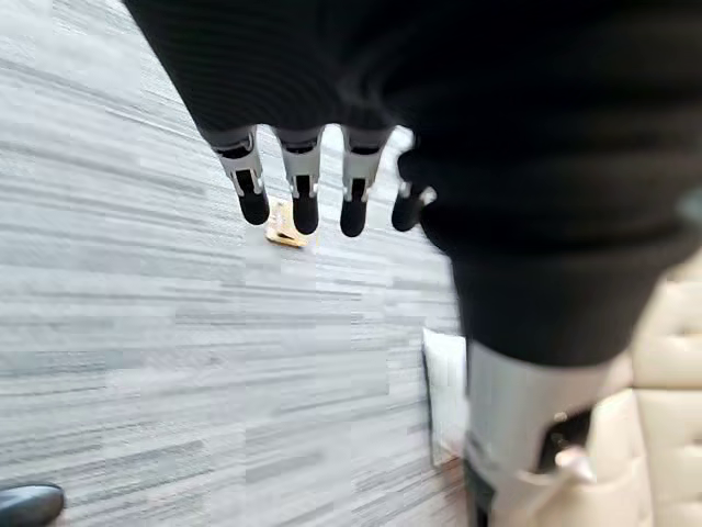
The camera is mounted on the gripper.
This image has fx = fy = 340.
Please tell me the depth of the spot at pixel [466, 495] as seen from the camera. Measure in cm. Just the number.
116.6

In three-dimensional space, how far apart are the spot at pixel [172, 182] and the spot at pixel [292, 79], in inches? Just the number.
28.2

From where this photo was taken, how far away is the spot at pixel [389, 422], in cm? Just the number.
97.7

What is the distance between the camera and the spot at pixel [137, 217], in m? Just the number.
0.627

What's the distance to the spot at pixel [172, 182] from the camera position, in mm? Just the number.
676

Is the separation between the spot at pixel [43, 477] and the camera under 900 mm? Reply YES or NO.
YES

